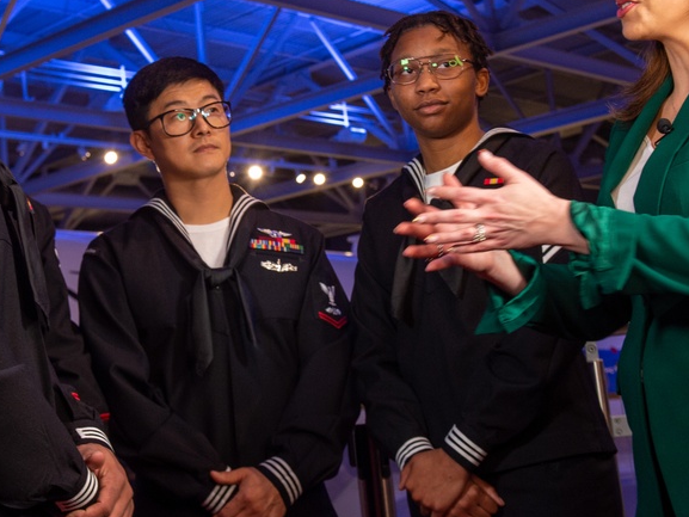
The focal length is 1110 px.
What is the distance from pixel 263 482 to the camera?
8.93ft

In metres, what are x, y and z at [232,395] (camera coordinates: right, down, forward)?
(-0.29, 0.36, 2.92)

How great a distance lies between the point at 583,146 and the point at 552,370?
13577mm

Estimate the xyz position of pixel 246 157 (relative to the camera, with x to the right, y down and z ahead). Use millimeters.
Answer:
(-1430, -1481, 16170)

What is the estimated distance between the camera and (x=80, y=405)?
232 cm

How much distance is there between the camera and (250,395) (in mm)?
2920

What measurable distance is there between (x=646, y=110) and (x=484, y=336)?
0.89m

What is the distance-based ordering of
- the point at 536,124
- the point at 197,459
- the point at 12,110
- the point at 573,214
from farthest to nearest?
the point at 536,124
the point at 12,110
the point at 197,459
the point at 573,214

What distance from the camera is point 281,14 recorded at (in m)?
11.9

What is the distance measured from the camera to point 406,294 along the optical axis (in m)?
2.85

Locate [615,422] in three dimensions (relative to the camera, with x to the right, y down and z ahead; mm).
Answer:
(764, 461, 3171)

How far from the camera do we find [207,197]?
319 cm

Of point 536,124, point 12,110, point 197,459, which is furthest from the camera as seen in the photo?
point 536,124

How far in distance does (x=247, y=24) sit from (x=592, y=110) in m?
4.20

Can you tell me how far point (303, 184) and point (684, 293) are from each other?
16428mm

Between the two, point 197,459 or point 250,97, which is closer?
point 197,459

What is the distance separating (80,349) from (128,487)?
665 millimetres

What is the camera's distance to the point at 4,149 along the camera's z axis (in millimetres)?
13085

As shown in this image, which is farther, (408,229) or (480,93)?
(480,93)

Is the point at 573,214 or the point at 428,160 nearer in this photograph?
the point at 573,214

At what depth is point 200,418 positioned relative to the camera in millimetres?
2896

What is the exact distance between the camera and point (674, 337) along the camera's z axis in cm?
170

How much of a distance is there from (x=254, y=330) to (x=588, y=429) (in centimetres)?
90
